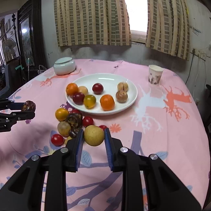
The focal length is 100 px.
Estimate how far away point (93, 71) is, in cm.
53.3
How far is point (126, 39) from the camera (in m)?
0.80
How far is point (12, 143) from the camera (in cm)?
22.4
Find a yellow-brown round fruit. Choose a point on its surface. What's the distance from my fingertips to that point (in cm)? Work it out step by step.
Where the fingertips would meet: pixel (95, 133), depth ~ 12.9 cm
Yellow-brown round fruit: pixel (93, 135), depth ~ 11.5 cm
Forward = object depth - fingertip depth = 11.5 - 12.9 = -1.4 cm
Right of the fingertips ~ -0.2 cm
Down from the fingertips ~ -0.1 cm
Total distance = sqrt(forward**2 + right**2 + down**2) = sqrt((-1.4)**2 + (-0.2)**2 + (-0.1)**2) = 1.4 cm
